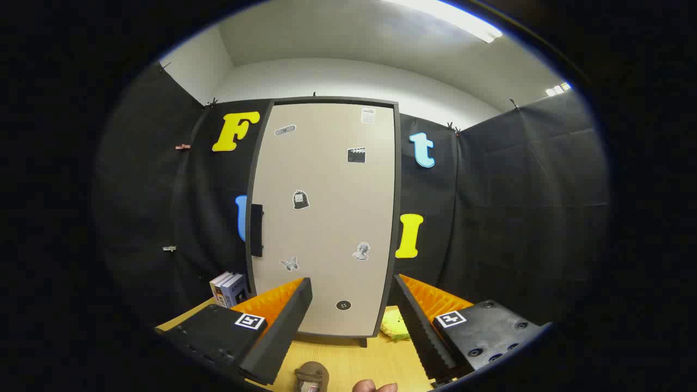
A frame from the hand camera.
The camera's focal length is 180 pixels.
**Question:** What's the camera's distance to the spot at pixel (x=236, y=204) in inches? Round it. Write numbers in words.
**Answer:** thirty-two inches

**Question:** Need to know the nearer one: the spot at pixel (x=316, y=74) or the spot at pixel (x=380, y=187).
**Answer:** the spot at pixel (x=380, y=187)

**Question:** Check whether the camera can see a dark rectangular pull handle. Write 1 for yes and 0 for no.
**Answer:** 1

